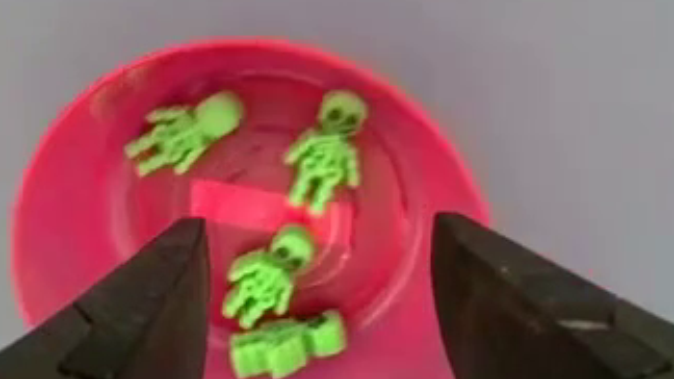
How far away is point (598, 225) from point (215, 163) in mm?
111

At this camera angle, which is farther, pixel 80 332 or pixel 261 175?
pixel 261 175

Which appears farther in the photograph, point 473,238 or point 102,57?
point 102,57

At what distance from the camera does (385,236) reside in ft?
0.662

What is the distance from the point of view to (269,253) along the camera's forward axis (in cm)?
19.8

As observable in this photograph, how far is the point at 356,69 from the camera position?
14.4 cm

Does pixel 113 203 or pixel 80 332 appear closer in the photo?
pixel 80 332

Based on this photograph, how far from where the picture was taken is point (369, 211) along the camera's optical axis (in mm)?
199

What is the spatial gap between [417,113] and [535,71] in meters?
0.057

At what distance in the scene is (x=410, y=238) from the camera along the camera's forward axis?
0.201m

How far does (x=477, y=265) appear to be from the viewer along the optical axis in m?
0.090

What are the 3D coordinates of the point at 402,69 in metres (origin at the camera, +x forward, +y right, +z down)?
(0.188, 0.018, -0.033)

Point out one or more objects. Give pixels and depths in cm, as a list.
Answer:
- pink bowl (59,186): 17.0 cm

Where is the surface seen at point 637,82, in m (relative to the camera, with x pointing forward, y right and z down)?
(0.189, 0.079, -0.029)

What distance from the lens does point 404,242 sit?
0.202 metres

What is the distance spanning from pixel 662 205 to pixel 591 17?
57mm

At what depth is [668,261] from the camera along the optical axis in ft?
0.676

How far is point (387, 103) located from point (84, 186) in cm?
8.7
